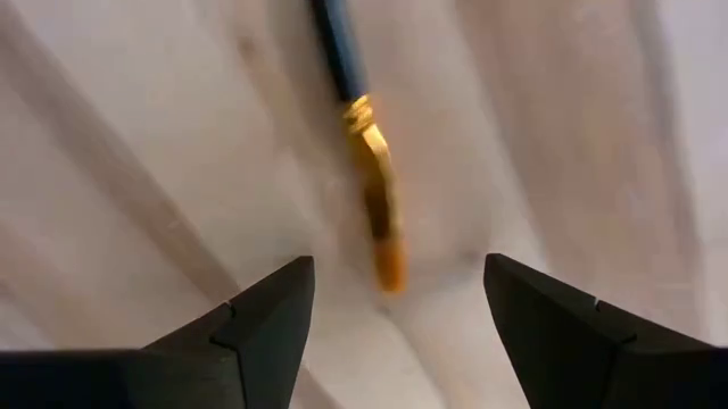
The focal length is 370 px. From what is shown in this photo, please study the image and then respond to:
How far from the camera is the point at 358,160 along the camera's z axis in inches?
3.68

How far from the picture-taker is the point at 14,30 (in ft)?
0.262

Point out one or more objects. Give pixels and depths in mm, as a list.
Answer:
- paintbrush [366,170]: 94 mm

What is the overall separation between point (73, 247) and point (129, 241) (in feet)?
0.052

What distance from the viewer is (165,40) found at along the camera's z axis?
81mm

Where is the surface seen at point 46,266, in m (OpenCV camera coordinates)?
(-0.092, 0.018, 0.103)

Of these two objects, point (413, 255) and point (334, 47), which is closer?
point (334, 47)

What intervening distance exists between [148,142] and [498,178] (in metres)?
0.089

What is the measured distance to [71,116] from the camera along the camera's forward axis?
0.286 ft

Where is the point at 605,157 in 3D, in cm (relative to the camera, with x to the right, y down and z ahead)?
(6.1, -1.2, 9.5)

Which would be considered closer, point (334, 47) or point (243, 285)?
point (334, 47)

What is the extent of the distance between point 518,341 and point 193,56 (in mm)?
100

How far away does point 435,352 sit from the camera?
119mm

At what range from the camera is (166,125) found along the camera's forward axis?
0.089m

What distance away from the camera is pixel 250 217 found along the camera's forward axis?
3.89 inches

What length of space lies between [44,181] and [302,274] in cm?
7.1

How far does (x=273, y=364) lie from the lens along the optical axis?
72mm
